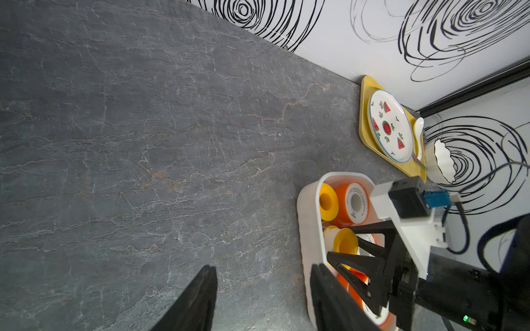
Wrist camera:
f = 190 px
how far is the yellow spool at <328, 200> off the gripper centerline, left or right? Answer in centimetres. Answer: Best guess: 11.2 cm to the right.
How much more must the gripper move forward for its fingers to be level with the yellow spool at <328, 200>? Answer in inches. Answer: Estimated 7.7 in.
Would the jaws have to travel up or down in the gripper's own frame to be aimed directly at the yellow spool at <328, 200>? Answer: The gripper should go down.
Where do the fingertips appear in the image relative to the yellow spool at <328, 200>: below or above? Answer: The fingertips appear below the yellow spool at <328, 200> in the image.
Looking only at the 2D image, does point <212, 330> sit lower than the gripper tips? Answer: Yes.
